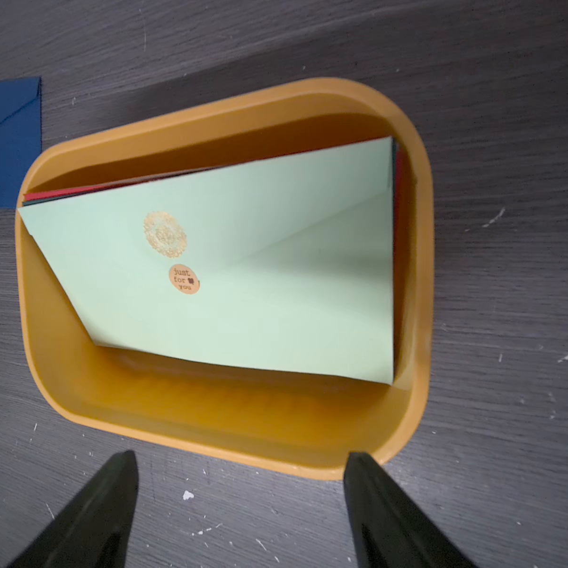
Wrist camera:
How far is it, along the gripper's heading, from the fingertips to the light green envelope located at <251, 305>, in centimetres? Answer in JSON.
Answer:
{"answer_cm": 8.7}
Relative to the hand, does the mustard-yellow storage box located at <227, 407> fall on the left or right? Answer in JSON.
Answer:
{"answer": "left"}
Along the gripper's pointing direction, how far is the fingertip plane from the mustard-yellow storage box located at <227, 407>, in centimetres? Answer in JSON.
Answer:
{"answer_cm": 8.1}
